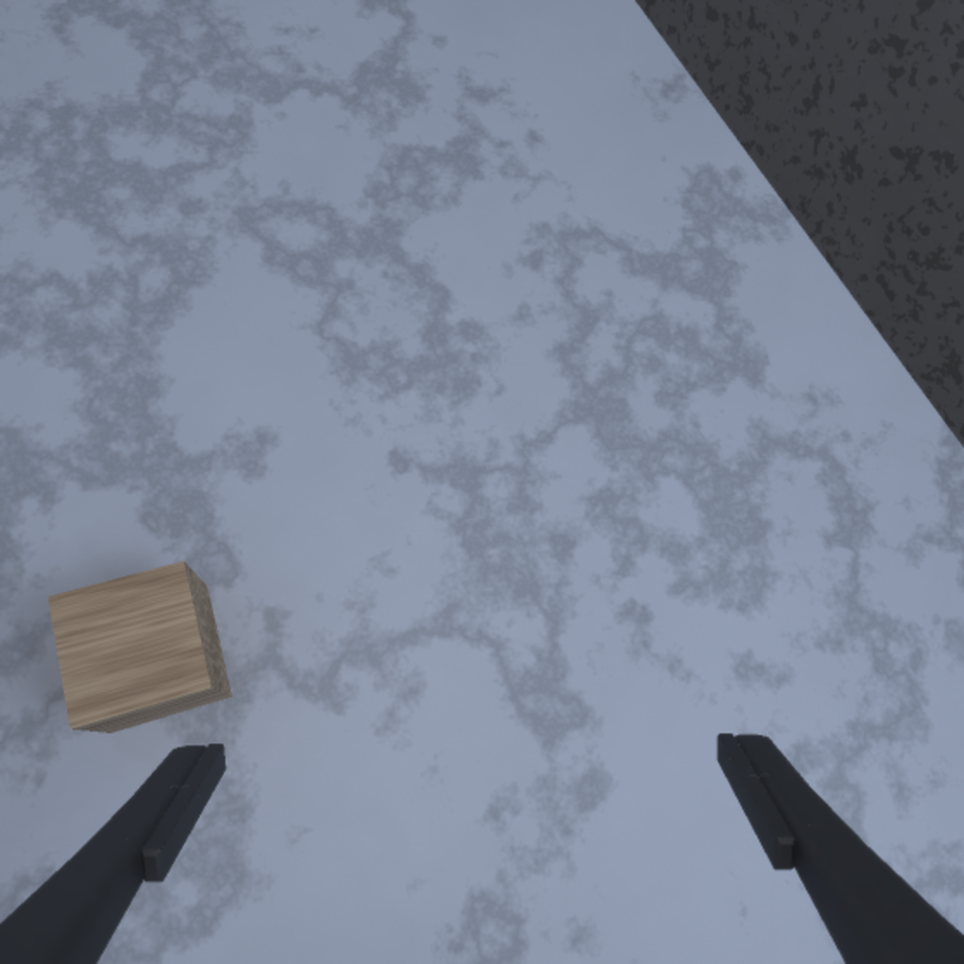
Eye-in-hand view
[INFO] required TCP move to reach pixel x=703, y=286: right by 0.087m, up by 0.069m, forward by 0.225m
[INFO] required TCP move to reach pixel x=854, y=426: right by 0.141m, up by 0.018m, forward by 0.203m
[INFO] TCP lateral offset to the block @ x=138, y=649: left by 0.090m
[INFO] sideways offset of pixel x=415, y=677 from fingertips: left by 0.019m
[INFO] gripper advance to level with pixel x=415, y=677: 0.139m
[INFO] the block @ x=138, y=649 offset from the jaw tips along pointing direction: 0.101m
